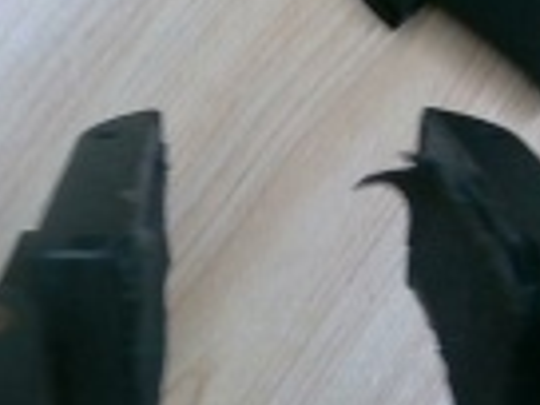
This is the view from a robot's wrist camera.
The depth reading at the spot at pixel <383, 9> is 19.1cm.
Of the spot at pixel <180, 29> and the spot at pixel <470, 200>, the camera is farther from the spot at pixel <180, 29>.
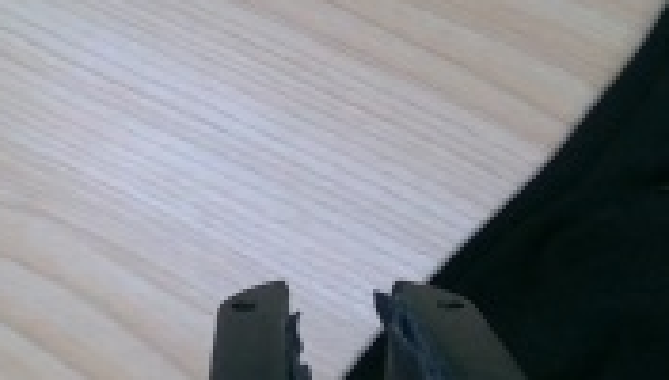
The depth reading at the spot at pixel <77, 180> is 19.4cm.
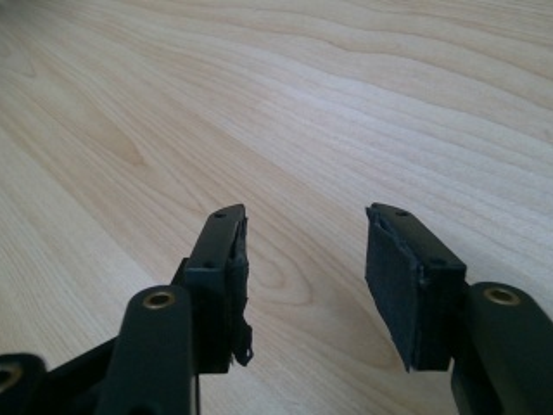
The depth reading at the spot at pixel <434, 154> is 15.4cm.
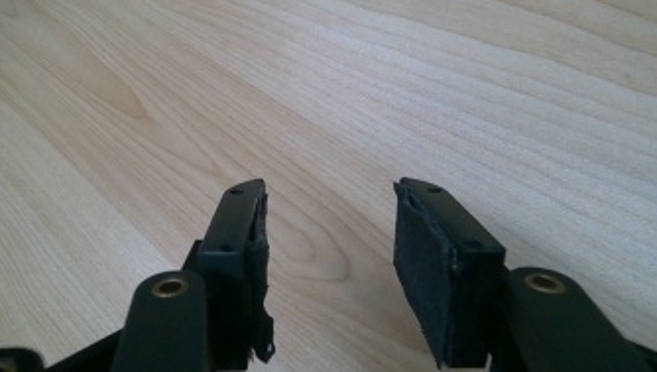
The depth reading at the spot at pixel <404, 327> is 13.4cm.
